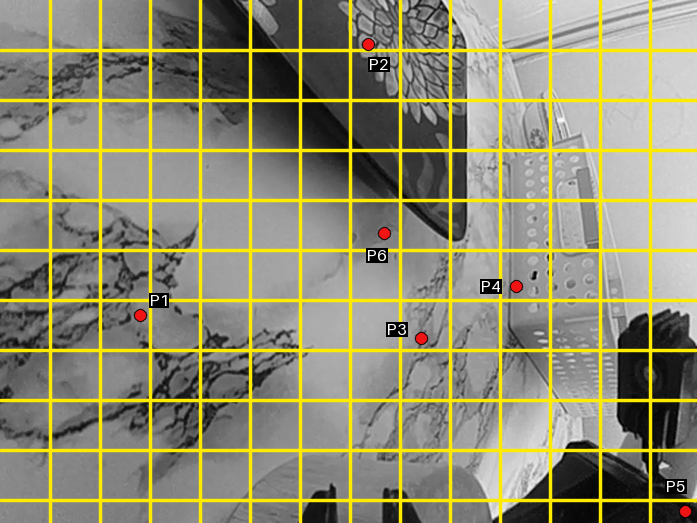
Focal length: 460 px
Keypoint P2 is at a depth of 216 millimeters.
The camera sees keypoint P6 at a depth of 212 millimeters.
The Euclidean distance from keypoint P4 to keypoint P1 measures 312 millimeters.
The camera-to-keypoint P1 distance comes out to 108 millimeters.
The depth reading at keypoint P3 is 223 millimeters.
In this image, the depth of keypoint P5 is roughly 140 millimeters.
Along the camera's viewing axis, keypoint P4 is 356 millimeters out.
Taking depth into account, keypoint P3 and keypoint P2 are 151 millimeters apart.
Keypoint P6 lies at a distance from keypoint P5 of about 189 millimeters.
